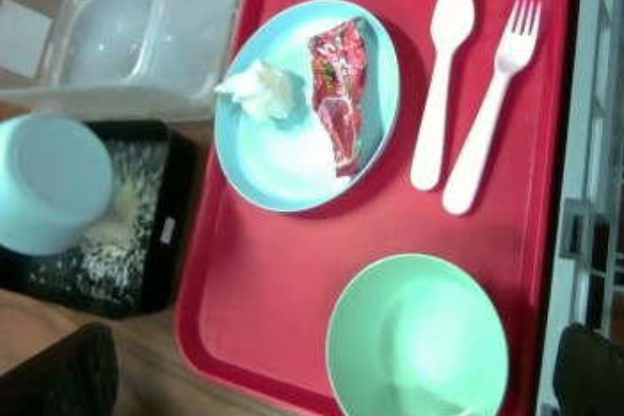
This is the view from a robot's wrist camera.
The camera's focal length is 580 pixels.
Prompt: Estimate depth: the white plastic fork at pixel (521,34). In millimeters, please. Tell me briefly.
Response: 406 mm from the camera.

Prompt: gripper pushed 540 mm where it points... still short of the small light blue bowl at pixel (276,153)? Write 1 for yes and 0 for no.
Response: 0

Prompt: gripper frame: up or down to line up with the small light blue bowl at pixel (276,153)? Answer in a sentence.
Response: Move the gripper down.

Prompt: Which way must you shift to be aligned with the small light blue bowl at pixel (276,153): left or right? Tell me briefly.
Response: left

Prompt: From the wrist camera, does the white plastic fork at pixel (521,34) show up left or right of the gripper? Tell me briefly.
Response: My answer: right.

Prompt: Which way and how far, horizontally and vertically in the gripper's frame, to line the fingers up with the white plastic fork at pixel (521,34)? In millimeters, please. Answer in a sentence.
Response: It's 129 mm right and 29 mm down.

